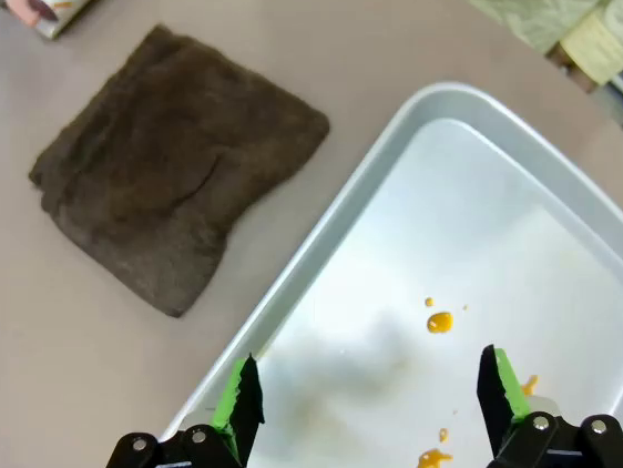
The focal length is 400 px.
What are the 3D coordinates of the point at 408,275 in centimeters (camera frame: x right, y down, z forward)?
(6.1, 2.6, 24.9)

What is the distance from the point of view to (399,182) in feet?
0.853

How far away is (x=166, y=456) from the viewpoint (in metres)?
0.083

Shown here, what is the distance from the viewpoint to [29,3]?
23.2 cm

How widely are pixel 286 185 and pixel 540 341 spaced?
20.4 cm

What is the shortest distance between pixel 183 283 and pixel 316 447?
0.428 feet

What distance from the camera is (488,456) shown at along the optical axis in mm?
227

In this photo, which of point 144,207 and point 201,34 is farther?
point 201,34

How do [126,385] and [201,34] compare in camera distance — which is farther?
[201,34]

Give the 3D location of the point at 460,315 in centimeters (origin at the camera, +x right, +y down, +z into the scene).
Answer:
(9.6, 5.2, 24.5)

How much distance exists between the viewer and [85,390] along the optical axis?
0.227 meters

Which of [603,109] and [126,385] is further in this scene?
[603,109]

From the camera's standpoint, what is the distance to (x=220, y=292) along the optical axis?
0.798 feet

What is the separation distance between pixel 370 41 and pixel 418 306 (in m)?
0.196

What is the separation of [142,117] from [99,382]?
18.2 centimetres

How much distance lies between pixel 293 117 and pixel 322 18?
3.84 inches

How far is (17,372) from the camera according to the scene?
8.90 inches

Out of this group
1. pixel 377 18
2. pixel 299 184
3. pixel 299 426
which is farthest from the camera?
pixel 377 18

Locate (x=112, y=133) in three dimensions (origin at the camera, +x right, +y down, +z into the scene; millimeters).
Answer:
(-137, -71, 251)

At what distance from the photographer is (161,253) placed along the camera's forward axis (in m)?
0.235

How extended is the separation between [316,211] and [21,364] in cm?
23.8

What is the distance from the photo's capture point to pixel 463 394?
0.772ft

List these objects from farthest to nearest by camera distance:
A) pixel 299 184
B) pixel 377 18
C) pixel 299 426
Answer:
pixel 377 18 → pixel 299 184 → pixel 299 426
